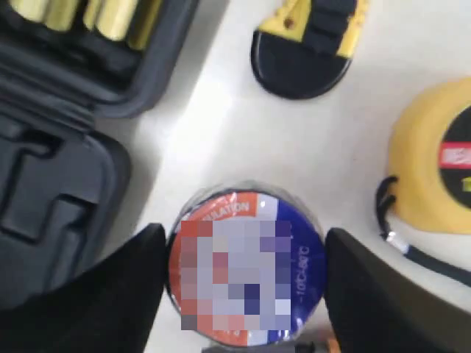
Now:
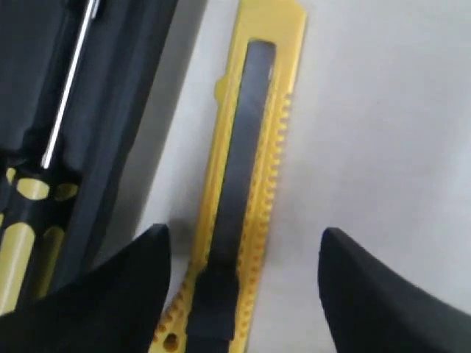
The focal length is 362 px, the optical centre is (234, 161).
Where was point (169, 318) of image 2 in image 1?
on the gripper
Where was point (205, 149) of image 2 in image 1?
out of view
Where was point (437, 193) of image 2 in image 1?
out of view
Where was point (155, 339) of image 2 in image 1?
on the gripper
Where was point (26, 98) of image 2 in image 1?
out of view
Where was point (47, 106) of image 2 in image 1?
out of view
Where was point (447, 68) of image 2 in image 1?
out of view
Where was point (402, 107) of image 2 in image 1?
out of view
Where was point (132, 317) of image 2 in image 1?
on the gripper
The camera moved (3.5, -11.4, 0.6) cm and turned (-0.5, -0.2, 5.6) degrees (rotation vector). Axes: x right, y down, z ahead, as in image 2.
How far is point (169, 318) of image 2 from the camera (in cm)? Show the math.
In image 1: it moves with the camera, so can't triangulate
Depth by eye ≈ 9.8 cm
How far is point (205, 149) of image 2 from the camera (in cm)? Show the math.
In image 1: out of view, so can't triangulate
Depth by eye ≈ 13.0 cm
